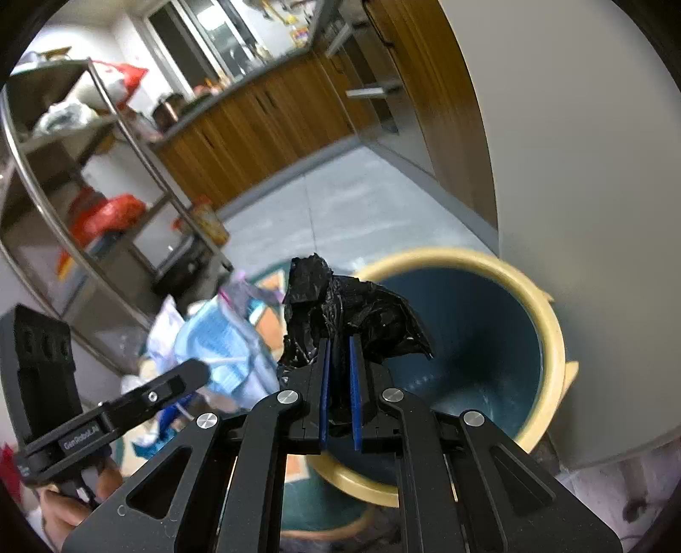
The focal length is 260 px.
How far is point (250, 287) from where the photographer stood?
0.404 meters

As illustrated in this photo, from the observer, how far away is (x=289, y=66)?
3.792 feet

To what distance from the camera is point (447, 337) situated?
0.340m

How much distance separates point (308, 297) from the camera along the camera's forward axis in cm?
14.0

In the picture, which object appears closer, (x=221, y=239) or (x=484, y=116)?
(x=484, y=116)

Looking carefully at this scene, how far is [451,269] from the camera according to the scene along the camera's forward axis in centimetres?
27.4

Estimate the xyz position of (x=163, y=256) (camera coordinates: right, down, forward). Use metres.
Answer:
(-0.921, -0.126, 1.118)

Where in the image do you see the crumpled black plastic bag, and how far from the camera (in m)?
(341,315), 0.128 m

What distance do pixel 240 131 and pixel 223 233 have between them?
671 millimetres

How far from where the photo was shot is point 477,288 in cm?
25.8

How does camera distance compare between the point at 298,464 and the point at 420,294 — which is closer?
the point at 298,464

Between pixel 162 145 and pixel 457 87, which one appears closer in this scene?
pixel 457 87

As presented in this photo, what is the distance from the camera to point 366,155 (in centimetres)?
141.9

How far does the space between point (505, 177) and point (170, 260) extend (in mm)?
1180

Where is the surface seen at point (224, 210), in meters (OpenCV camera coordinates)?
(-0.839, -0.505, 1.684)

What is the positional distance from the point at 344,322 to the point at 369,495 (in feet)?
0.435

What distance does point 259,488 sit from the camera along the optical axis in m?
0.043

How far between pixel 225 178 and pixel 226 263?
2.696ft
